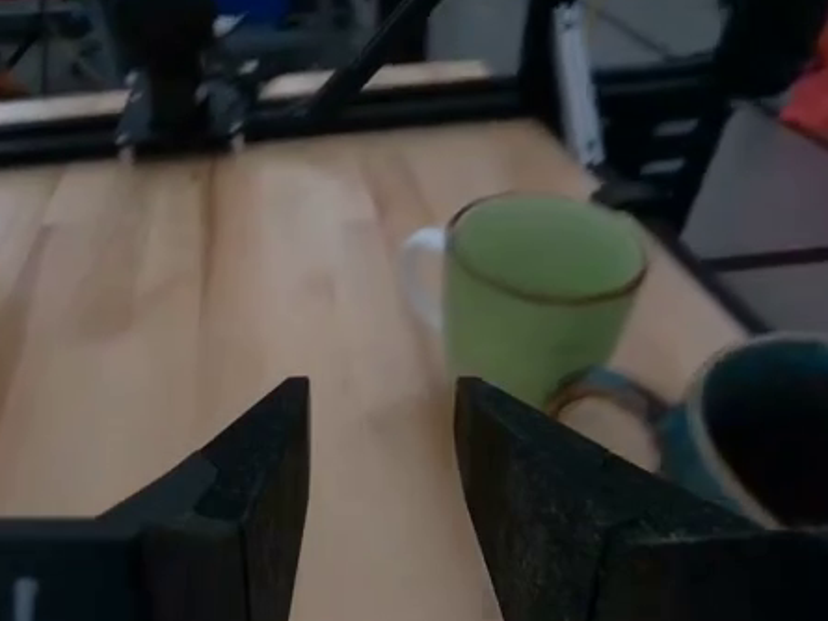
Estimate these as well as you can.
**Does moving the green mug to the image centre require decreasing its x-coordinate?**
yes

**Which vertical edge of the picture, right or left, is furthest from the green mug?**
left

